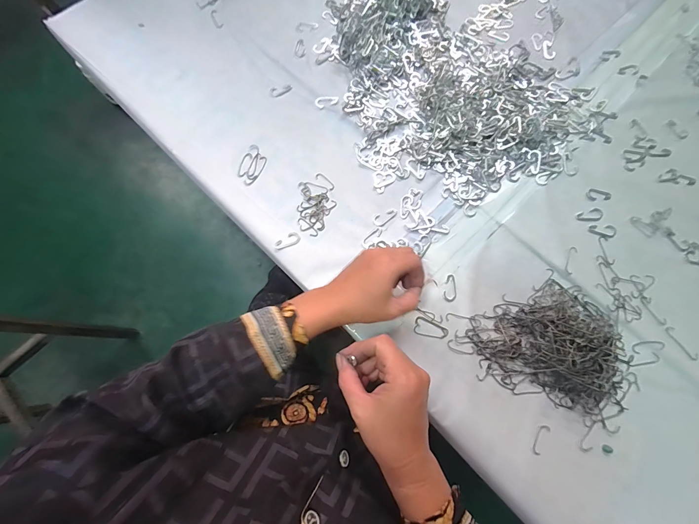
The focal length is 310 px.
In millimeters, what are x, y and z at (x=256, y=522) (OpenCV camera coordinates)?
(-60, 168, 197)

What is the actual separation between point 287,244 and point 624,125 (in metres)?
0.56

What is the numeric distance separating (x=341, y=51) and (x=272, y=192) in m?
0.28

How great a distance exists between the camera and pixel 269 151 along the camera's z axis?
0.48m

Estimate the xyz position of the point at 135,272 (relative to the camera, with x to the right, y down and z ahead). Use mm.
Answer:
(-868, 41, 1245)

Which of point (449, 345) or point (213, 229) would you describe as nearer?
point (449, 345)

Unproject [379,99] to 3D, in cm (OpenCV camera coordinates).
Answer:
(5.0, -26.9, 50.8)

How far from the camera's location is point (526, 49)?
0.53 meters

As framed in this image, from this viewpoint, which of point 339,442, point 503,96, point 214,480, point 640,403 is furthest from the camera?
point 503,96

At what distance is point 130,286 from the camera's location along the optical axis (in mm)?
1232

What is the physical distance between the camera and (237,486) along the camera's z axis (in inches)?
9.15

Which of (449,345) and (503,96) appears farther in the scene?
(503,96)

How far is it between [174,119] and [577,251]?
2.137ft

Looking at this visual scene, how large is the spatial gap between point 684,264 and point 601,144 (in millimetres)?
206

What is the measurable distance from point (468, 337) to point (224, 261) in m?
1.15

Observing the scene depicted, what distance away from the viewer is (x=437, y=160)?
0.46 m

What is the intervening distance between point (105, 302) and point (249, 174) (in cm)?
116.2

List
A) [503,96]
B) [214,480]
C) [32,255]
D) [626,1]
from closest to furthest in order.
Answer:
[214,480]
[503,96]
[626,1]
[32,255]

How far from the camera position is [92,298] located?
1240 millimetres

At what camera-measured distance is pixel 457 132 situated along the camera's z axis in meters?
0.47

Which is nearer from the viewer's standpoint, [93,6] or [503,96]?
[503,96]

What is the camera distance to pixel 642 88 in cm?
50.5

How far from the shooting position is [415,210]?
1.458ft
